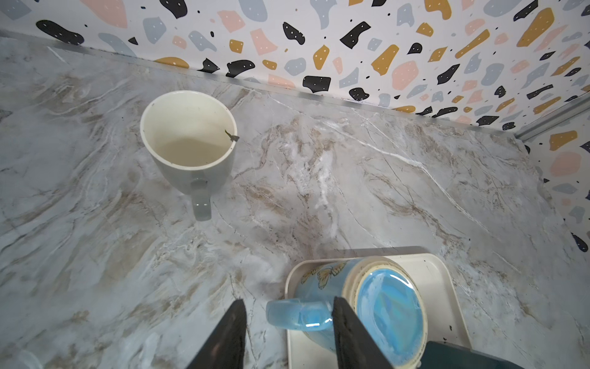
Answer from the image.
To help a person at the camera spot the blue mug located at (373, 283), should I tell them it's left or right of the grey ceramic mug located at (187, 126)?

Right.

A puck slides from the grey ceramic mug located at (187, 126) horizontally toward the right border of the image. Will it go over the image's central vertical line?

Yes.

